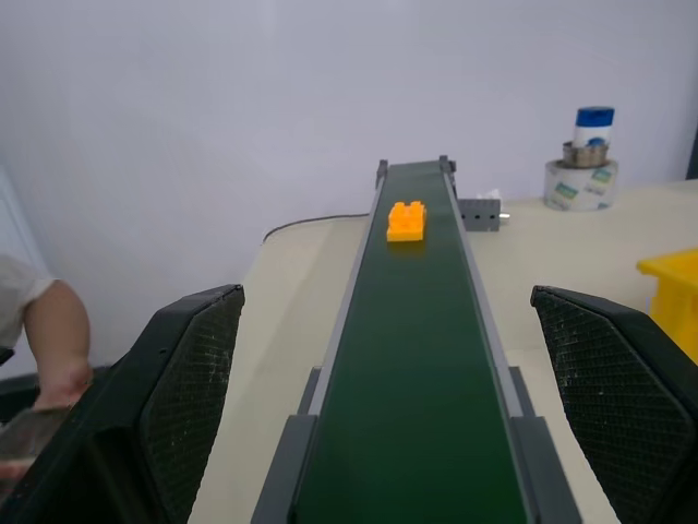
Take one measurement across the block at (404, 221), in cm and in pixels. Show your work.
Actual span: about 3.0 cm
Opposite edges: (388, 221), (424, 221)
Span in pixels = 424 - 388 = 36 px
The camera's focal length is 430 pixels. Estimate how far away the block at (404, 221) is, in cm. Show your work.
Depth = focal length * actual span / span in pixels = 430 * 3.0 / 36 = 35.8 cm
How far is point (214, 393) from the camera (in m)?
0.081
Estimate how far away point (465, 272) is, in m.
0.294
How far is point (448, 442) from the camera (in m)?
0.151
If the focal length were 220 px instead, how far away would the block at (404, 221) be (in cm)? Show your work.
Depth = focal length * actual span / span in pixels = 220 * 3.0 / 36 = 18.3 cm
